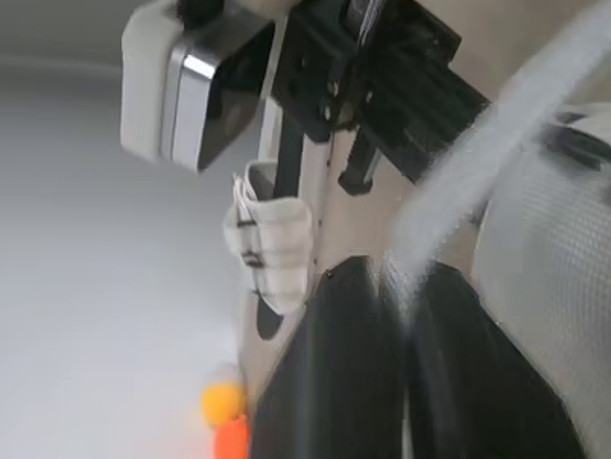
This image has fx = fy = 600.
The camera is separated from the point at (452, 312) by 7 centimetres.
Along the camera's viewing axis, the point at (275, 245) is 53 centimetres out.
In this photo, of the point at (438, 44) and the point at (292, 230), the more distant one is the point at (292, 230).
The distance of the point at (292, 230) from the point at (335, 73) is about 33 centimetres.
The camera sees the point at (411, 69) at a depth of 21 centimetres.
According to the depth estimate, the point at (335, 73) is 20 centimetres from the camera.
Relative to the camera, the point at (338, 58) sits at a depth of 20 centimetres.
